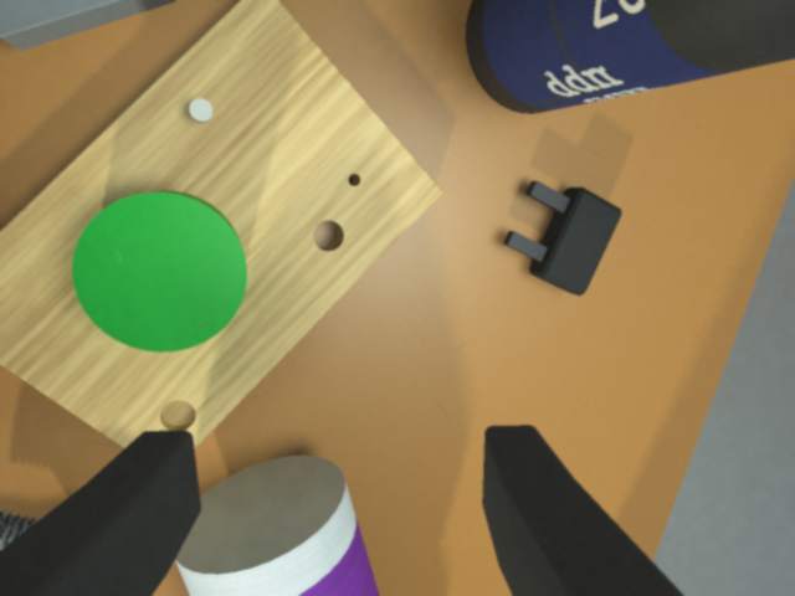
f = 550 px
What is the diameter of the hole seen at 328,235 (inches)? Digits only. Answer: 0.4
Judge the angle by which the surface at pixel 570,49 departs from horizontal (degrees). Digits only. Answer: 90
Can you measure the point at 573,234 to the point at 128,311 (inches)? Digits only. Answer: 6.5
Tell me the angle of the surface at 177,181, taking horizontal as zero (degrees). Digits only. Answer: 0
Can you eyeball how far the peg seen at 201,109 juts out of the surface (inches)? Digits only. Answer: 0.3
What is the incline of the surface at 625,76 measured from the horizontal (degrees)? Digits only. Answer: 90
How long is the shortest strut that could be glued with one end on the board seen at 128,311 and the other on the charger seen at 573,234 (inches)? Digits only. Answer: 1.4
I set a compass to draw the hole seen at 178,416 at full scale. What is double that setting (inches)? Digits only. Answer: 0.5
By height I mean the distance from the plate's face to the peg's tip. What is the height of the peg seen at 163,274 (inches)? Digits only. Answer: 1.1
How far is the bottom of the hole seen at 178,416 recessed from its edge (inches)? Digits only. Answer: 0.2
